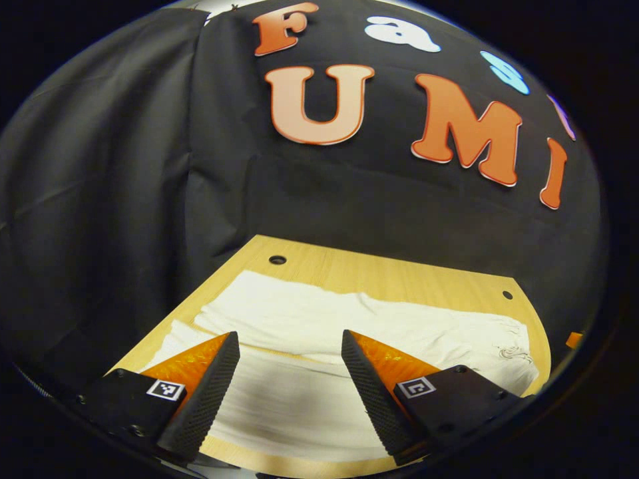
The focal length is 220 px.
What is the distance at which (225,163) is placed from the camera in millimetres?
604

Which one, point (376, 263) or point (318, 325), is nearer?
point (318, 325)

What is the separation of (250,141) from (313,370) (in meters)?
0.717

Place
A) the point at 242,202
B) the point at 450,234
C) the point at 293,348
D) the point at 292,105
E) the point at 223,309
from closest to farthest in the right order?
the point at 293,348 → the point at 223,309 → the point at 292,105 → the point at 450,234 → the point at 242,202

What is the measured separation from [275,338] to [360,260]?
1.468ft

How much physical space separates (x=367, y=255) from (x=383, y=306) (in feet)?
0.947

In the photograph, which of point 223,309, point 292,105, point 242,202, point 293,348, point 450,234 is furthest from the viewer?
point 242,202

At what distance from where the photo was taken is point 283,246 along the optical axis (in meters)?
0.755

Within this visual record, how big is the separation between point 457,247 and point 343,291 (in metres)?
0.451

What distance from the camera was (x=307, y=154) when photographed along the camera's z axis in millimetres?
594

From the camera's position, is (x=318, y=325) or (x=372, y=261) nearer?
(x=318, y=325)

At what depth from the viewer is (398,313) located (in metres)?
0.487

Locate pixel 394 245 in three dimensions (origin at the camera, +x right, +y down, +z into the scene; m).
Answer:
(0.260, 0.021, 0.706)

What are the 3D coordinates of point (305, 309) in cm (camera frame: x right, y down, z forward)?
(-2.9, 18.2, 46.2)

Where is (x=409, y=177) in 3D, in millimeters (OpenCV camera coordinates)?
(257, -195, 543)

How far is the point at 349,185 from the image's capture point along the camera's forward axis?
2.023ft

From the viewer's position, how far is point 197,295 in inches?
17.55

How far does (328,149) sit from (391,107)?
23.4 centimetres

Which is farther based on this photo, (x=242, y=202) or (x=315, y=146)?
(x=242, y=202)

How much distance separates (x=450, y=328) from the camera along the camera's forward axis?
1.412 ft

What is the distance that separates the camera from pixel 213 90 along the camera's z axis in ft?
1.494

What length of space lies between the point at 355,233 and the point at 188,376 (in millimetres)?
682

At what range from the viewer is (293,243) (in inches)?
31.01
